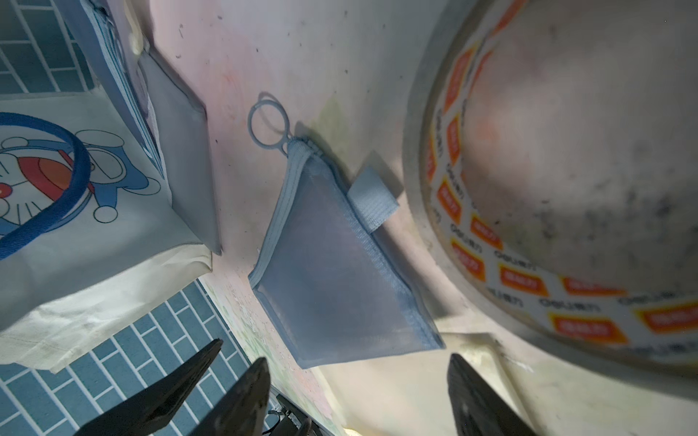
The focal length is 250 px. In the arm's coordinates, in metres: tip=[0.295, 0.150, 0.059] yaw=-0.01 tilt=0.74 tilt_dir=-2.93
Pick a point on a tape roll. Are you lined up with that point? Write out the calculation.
Tape roll: pixel (566, 189)
Going straight down, the gripper lands at: (412, 293)
Offset right in the image ≈ 0.035 m
Offset up in the image ≈ 0.064 m
Image right, in the arm's axes = (cos(yaw), sin(yaw)) = (cos(-0.01), sin(-0.01)) = (1.000, -0.010)
Image up, in the arm's axes = (-sin(yaw), cos(yaw)) = (0.010, 1.000)
Move = offset right × image right + offset up × image up = 0.035 × (1.000, -0.010) + 0.064 × (0.010, 1.000) = (0.036, 0.064) m
Target = tip + move = (0.295, 0.150) + (0.036, 0.064) = (0.331, 0.214) m
Distance to move = √(0.036² + 0.064²) = 0.073 m
Lined up (within 0.02 m)? 0.073 ≥ 0.02, so no
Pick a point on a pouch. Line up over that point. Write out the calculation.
Pouch: pixel (339, 275)
Going straight down, the gripper lands at: (412, 293)
Offset right in the image ≈ -0.051 m
Offset up in the image ≈ -0.023 m (measured in the arm's xy plane; from this camera angle, the point appears above the landing spot)
Image right, in the arm's axes = (cos(yaw), sin(yaw)) = (cos(-0.01), sin(-0.01)) = (1.000, -0.010)
Image up, in the arm's axes = (-sin(yaw), cos(yaw)) = (0.010, 1.000)
Move = offset right × image right + offset up × image up = -0.051 × (1.000, -0.010) + (-0.023) × (0.010, 1.000) = (-0.051, -0.022) m
Target = tip + move = (0.295, 0.150) + (-0.051, -0.022) = (0.244, 0.128) m
Distance to move = √((-0.051)² + (-0.022)²) = 0.056 m
Lined up to begin with (within 0.02 m)? 0.056 ≥ 0.02, so no
